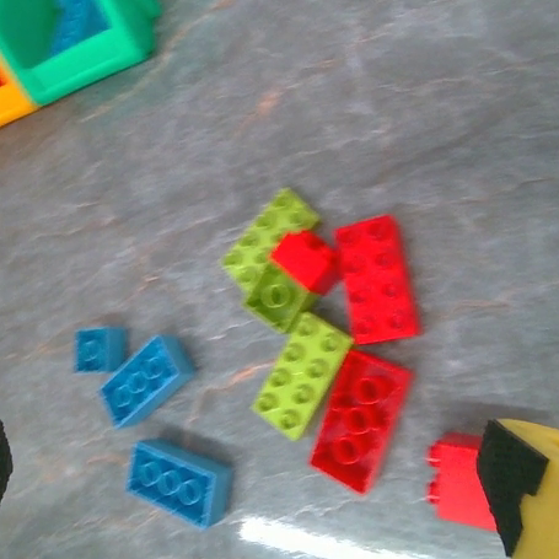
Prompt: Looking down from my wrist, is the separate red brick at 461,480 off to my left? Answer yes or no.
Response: No

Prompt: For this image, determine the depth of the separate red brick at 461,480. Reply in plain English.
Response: Along the camera's viewing axis, the separate red brick at 461,480 is 20.3 centimeters out.

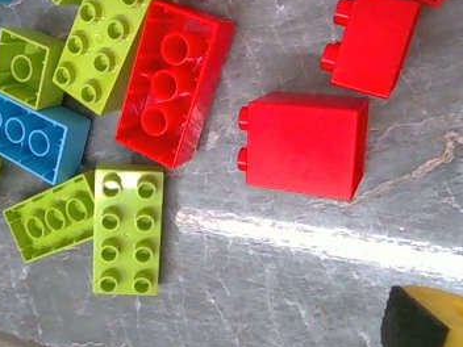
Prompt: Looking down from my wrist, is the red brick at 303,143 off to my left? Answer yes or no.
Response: No

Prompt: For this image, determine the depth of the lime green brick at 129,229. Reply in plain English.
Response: Along the camera's viewing axis, the lime green brick at 129,229 is 24.4 centimeters out.

